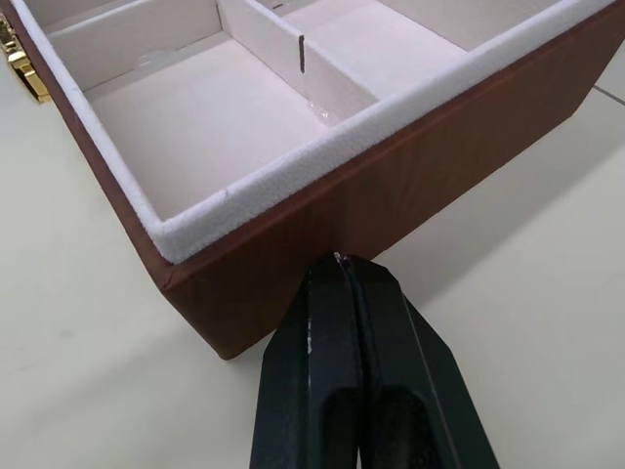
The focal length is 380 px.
> Does the spot at pixel [312, 339] or the spot at pixel [474, 296] sit farther from the camera?
The spot at pixel [474, 296]
> Compute the norm of the vector from the spot at pixel [523, 269] to the spot at pixel [466, 256].
1.9 cm
> Tell me by how much the spot at pixel [466, 256] is farther from the camera than the spot at pixel [204, 326].
3.9 cm
> Under 6.6 cm from the camera, the spot at pixel [84, 145]?
No
> How far is the spot at pixel [328, 154] from where the picture was taken?
7.8 cm
